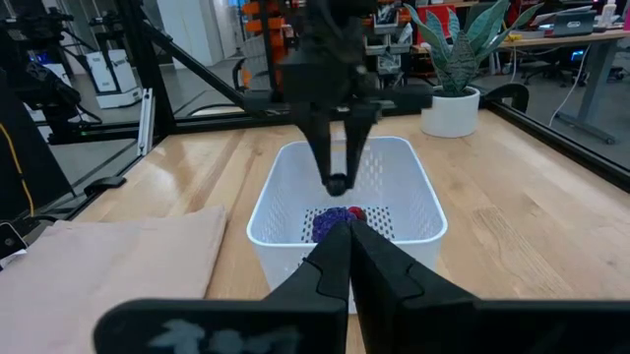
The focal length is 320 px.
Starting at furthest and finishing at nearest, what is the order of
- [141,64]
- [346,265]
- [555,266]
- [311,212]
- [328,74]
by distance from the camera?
[141,64]
[311,212]
[555,266]
[328,74]
[346,265]

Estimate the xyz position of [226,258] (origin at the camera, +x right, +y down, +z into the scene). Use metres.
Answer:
(-0.101, 0.088, 0.355)

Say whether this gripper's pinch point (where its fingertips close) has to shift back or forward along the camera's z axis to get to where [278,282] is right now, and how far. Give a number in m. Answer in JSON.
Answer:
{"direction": "forward", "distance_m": 0.144}

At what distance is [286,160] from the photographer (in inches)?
15.27

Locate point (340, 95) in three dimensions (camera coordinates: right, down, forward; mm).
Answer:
(18, -67, 255)

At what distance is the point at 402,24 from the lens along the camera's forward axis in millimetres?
2287

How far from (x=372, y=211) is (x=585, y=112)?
3684 millimetres

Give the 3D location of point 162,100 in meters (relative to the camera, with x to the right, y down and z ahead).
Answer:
(-0.352, -0.180, 0.721)

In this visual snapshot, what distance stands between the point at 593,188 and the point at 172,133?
0.794 metres

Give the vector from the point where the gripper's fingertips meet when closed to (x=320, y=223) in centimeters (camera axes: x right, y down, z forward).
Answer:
(-0.7, 2.7, 21.6)

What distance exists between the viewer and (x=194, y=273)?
0.329 metres

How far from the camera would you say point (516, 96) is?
0.723 metres

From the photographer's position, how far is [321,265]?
0.233 ft

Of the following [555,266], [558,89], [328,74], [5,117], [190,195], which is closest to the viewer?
[328,74]

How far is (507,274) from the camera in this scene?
29.9 centimetres

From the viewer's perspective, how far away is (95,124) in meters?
0.783

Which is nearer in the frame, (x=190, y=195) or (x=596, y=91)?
(x=190, y=195)

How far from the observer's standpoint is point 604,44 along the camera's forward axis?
9.081 ft

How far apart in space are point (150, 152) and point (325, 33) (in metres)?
0.551

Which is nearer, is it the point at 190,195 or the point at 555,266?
the point at 555,266

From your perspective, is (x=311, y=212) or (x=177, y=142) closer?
(x=311, y=212)

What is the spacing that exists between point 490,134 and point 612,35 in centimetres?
267.9

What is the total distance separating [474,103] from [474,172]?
0.589ft

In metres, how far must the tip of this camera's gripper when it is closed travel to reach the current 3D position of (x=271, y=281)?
0.166

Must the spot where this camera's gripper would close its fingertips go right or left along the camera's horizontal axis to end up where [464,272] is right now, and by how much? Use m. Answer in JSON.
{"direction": "right", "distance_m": 0.132}

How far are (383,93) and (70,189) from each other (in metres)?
2.972

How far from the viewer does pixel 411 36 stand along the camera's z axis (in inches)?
91.98
